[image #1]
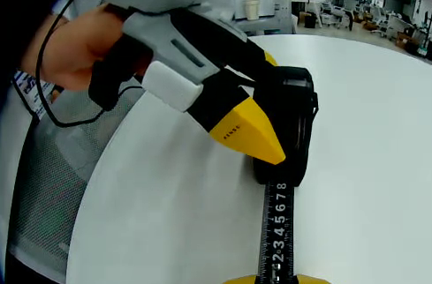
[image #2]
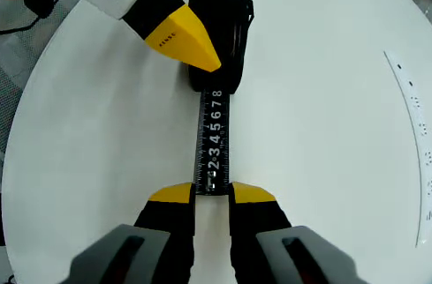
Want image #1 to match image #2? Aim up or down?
Down.
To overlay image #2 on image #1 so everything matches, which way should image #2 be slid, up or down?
Down.
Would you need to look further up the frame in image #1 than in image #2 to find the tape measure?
No.
